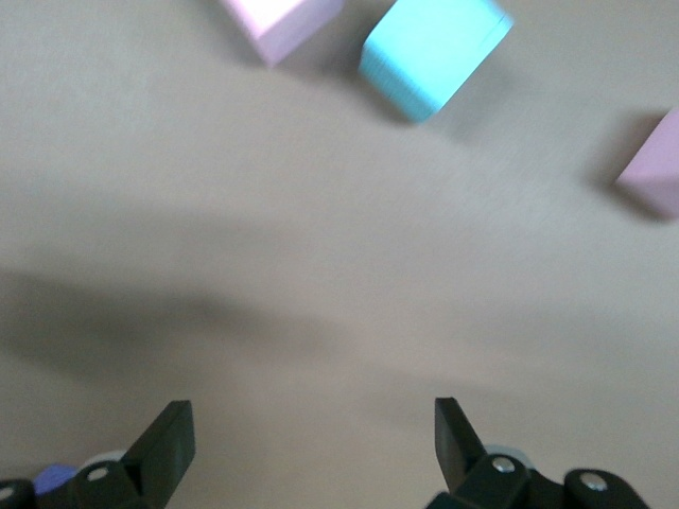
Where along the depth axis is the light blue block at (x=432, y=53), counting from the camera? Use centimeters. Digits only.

23.6

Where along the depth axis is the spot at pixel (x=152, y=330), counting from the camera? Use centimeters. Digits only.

30.9

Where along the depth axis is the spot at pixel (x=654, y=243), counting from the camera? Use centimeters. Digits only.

31.6

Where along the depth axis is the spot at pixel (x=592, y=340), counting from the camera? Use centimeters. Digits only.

32.6

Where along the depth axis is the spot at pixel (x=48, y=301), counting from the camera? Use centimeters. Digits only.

30.3

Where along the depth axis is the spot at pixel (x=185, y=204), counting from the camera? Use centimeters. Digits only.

29.7

